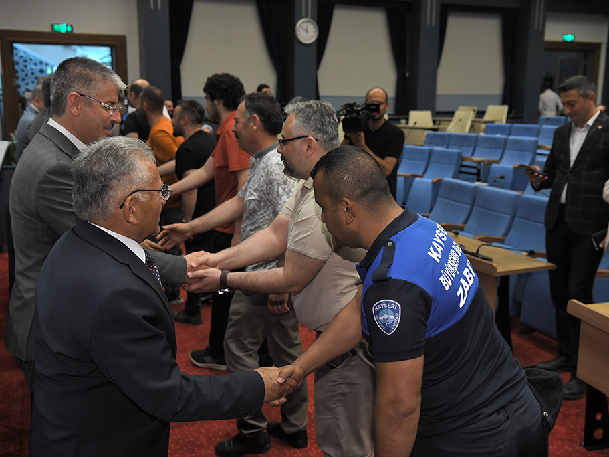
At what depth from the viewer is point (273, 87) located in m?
12.1

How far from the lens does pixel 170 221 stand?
13.6 feet

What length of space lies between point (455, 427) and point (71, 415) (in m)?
0.86

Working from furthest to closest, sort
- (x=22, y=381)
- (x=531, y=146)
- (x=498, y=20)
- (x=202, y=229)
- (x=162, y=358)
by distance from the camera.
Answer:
(x=498, y=20), (x=531, y=146), (x=22, y=381), (x=202, y=229), (x=162, y=358)

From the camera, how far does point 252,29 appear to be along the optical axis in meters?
11.7

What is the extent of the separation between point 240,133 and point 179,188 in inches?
35.7

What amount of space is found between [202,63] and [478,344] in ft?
35.9

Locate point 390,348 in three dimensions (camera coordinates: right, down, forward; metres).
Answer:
(0.18, 0.26, 1.23)

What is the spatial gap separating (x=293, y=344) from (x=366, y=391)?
0.78 m

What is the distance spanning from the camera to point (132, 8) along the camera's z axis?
10665 mm

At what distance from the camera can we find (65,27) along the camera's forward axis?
33.1 feet

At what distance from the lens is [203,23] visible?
1135cm

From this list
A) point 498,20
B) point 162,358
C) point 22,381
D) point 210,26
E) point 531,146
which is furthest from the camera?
point 498,20

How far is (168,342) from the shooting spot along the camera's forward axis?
133 centimetres

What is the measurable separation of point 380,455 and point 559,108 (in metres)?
13.9

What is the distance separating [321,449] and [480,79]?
43.4 feet

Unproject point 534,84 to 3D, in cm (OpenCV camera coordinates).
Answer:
(540, -337, 1344)

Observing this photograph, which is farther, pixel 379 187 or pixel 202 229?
pixel 202 229

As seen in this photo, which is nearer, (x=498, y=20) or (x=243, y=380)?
(x=243, y=380)

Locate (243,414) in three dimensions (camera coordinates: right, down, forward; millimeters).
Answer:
(-148, 452, 1400)

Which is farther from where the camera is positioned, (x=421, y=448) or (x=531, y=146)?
(x=531, y=146)

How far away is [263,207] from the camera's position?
255 cm

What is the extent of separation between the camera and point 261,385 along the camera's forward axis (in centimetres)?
144
